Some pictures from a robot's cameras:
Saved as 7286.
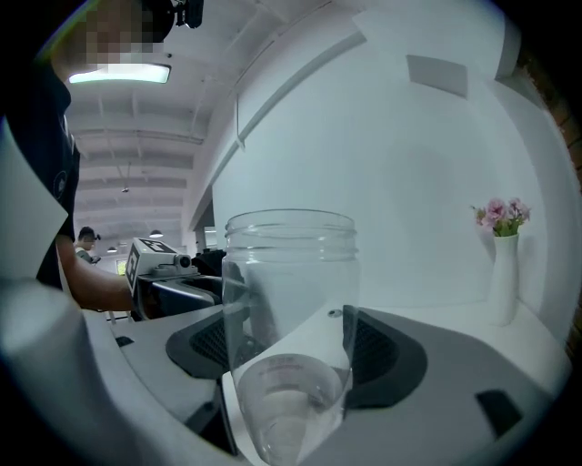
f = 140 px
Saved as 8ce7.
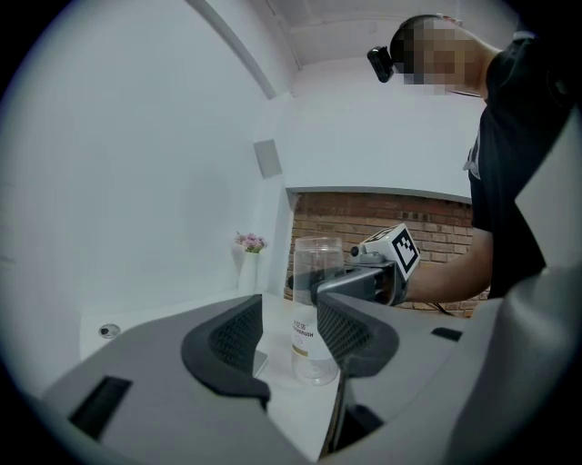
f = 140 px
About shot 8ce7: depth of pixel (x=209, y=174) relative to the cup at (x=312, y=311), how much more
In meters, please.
around 0.39 m

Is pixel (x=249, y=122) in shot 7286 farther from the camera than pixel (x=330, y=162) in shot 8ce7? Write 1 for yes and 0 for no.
1

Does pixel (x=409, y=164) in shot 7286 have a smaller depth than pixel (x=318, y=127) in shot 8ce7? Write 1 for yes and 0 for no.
1

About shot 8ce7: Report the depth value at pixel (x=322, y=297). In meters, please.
around 0.09 m

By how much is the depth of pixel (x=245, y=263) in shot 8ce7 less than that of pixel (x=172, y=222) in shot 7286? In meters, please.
4.29 m

